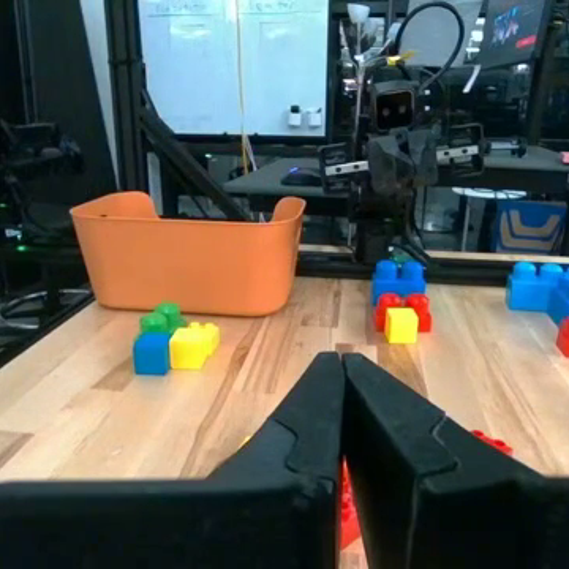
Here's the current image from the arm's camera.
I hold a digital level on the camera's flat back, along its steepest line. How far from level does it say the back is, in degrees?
71°
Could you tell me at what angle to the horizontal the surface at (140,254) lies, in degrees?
81°
